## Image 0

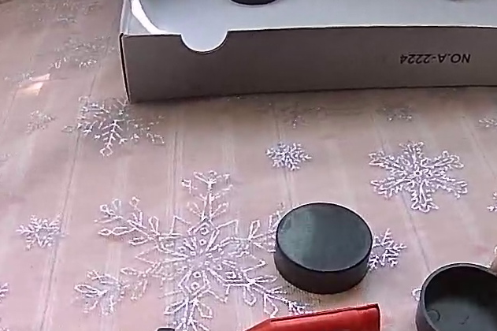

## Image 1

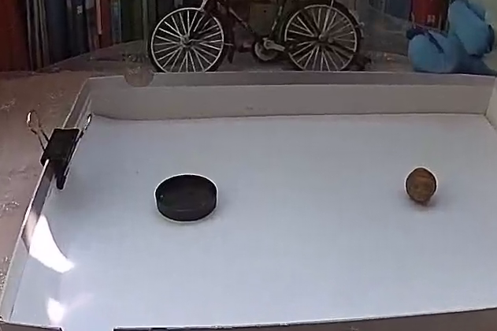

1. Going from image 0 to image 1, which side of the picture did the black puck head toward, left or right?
left
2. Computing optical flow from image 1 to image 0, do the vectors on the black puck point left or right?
right
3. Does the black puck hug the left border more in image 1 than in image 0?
yes
